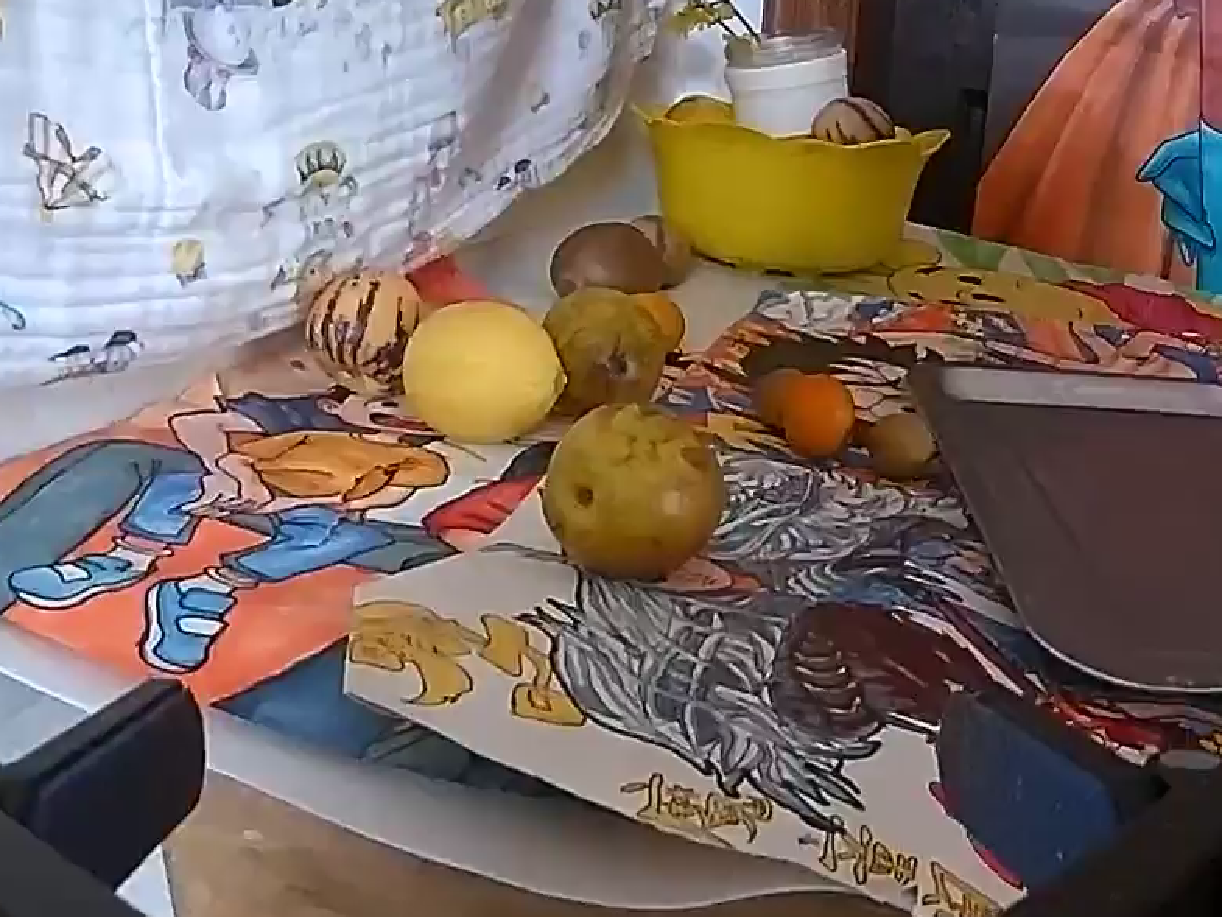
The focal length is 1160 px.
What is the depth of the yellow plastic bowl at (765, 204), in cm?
75.8
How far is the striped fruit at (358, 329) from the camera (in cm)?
47.5
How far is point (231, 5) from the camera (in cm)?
37.2
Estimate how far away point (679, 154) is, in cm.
73.0
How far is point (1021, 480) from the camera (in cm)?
44.4
